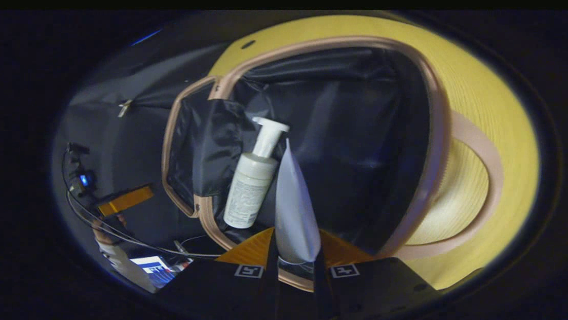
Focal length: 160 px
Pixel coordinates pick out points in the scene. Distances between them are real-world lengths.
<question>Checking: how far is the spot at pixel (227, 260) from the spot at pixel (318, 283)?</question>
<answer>Roughly 6.2 cm</answer>
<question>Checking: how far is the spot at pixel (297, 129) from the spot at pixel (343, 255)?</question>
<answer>Roughly 18.6 cm</answer>
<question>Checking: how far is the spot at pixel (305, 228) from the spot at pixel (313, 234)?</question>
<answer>Roughly 0.9 cm</answer>
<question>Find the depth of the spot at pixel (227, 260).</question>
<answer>Roughly 7.7 cm</answer>
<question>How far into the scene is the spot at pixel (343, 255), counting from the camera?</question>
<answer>Roughly 8.2 cm</answer>
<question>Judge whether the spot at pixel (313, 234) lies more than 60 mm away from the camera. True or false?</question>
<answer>True</answer>
